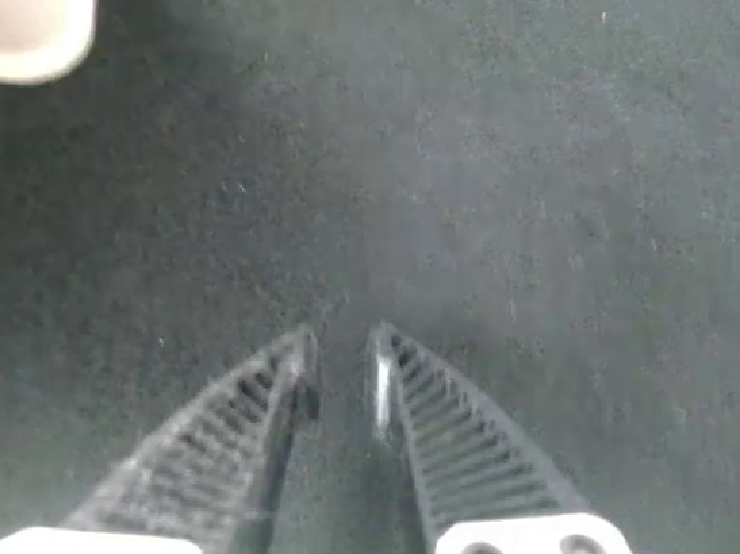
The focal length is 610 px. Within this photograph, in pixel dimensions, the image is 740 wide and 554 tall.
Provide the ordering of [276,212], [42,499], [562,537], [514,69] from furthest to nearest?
[514,69]
[276,212]
[42,499]
[562,537]

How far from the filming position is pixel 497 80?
0.635ft

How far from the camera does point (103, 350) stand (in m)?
0.150

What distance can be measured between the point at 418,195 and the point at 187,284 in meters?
0.069

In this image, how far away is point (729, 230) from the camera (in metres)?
0.199

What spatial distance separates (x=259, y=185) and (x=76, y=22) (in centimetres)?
6.3

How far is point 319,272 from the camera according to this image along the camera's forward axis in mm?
166

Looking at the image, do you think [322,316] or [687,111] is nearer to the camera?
[322,316]

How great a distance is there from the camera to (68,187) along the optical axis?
157 mm

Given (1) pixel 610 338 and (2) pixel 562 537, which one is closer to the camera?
(2) pixel 562 537

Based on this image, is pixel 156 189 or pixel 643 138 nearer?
pixel 156 189

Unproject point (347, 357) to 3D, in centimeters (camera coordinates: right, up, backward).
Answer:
(-0.6, -2.1, -16.3)

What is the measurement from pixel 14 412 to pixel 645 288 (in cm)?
17.4

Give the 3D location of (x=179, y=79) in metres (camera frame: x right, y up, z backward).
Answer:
(-0.053, 0.055, -0.170)

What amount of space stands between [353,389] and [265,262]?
0.041 meters

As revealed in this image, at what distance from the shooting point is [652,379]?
0.181 meters

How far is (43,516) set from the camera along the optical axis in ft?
0.458

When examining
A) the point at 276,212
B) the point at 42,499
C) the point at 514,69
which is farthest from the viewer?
the point at 514,69

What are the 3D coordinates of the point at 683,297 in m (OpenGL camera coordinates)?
(0.096, -0.006, -0.190)

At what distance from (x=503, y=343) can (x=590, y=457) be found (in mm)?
38

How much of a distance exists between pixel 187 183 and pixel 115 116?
26mm

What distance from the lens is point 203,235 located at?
0.531 feet

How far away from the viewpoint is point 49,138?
15.9 centimetres
